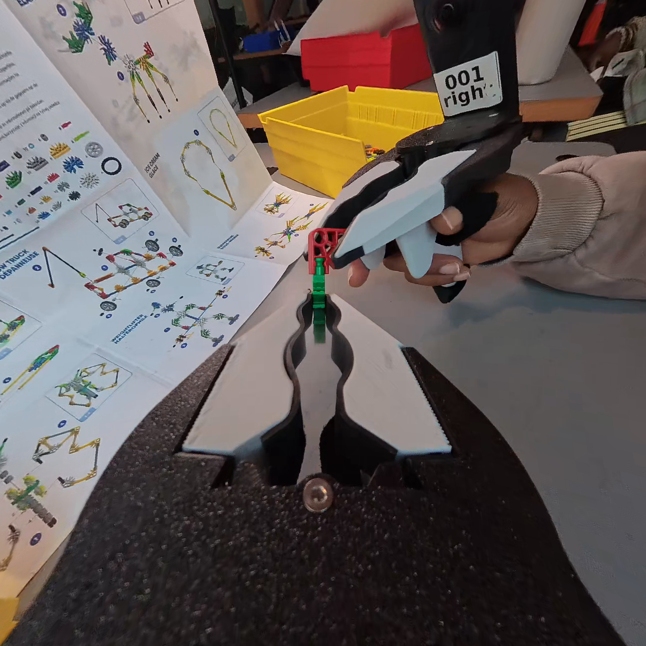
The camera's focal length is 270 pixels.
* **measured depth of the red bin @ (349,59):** 62.7 centimetres
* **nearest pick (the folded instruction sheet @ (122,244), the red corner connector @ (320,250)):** the red corner connector
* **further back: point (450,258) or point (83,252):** point (83,252)
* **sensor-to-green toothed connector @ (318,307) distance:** 13.6 centimetres
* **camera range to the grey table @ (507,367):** 22.8 centimetres
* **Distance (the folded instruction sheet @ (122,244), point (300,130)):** 30.4 centimetres
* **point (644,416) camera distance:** 19.1 centimetres
